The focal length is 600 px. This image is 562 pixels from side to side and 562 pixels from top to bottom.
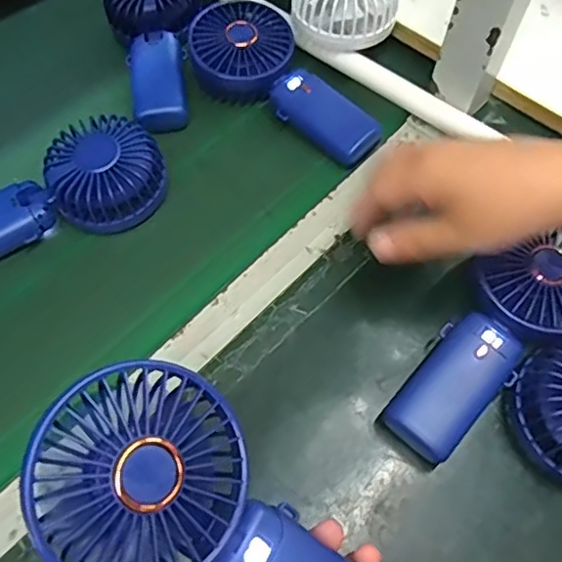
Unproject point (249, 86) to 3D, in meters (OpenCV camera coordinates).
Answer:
(-0.026, -0.159, 0.491)

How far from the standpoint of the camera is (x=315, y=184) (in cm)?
48.7

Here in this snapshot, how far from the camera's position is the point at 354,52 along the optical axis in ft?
1.66

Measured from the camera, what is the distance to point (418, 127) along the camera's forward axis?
0.50m

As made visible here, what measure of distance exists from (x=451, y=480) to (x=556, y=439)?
0.215ft

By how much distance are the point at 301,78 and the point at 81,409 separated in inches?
13.09

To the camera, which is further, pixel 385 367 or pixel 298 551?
pixel 385 367

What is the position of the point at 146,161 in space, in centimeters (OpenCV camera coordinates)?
(-9.9, -8.7, 43.8)

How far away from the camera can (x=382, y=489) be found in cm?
36.8

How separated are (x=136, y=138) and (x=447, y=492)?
32.3cm

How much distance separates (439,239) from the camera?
0.35 m

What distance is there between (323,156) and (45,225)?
22.2 centimetres

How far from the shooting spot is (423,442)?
0.36 metres

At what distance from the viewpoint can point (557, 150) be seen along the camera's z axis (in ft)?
1.06

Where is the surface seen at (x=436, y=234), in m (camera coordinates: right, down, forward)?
(0.090, -0.027, 0.351)

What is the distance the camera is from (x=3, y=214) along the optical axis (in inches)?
16.76

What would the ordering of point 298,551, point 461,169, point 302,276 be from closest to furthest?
1. point 298,551
2. point 461,169
3. point 302,276

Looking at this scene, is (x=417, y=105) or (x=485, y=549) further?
(x=417, y=105)

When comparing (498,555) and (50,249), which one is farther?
(50,249)

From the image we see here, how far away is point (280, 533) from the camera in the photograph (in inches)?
10.45

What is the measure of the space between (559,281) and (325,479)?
192 millimetres

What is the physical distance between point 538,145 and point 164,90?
299 millimetres

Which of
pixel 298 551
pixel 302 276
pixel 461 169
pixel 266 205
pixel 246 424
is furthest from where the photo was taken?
pixel 266 205
